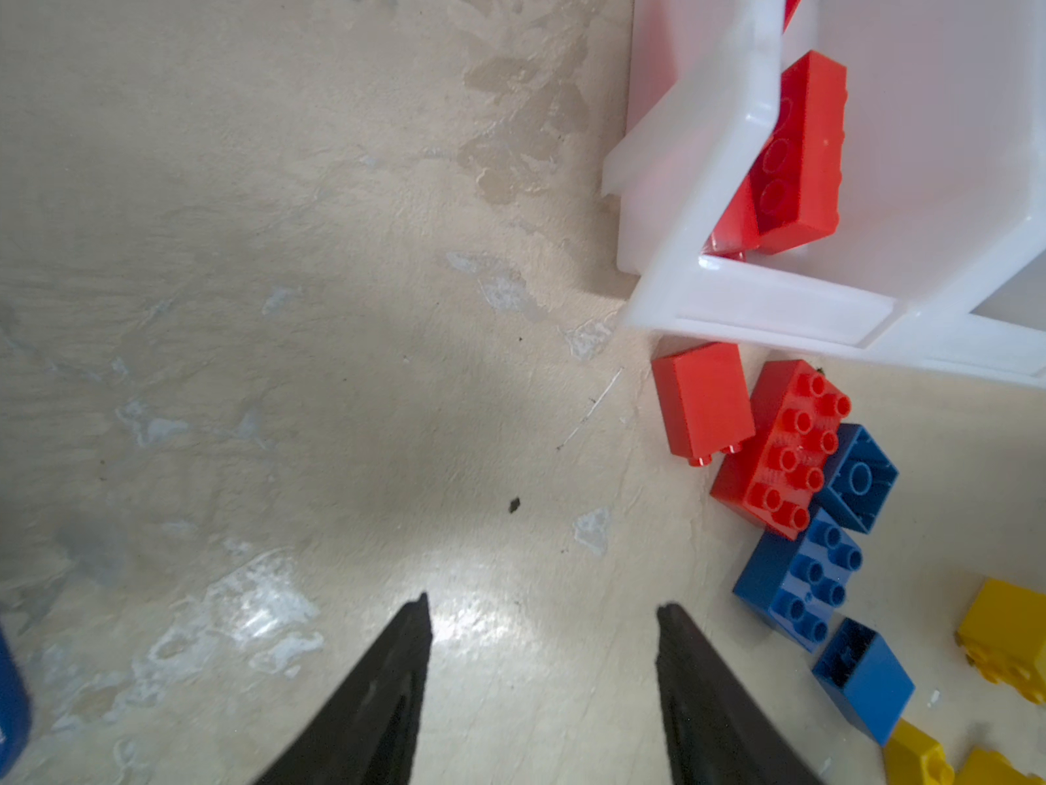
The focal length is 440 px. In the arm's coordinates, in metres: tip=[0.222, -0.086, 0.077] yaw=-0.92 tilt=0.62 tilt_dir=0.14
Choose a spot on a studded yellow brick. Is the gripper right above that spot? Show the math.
Studded yellow brick: pixel (922, 750)
Spot straight below the gripper: (479, 545)
Gap right in the image ≈ 0.208 m
Gap up in the image ≈ -0.106 m
Image right, in the arm's axes = (cos(yaw), sin(yaw)) = (cos(-0.92), sin(-0.92)) = (0.606, -0.796)
Image up, in the arm's axes = (-sin(yaw), cos(yaw)) = (0.796, 0.606)
Move = gap right * image right + gap up * image up = 0.208 * (0.606, -0.796) + (-0.106) * (0.796, 0.606) = (0.042, -0.230) m
Goal = tip + move = (0.222, -0.086) + (0.042, -0.230) = (0.264, -0.316) m
Distance to move = sqrt(0.042^2 + (-0.230)^2) = 0.234 m
Lined up (within 0.02 m)? 0.234 >= 0.02, so no
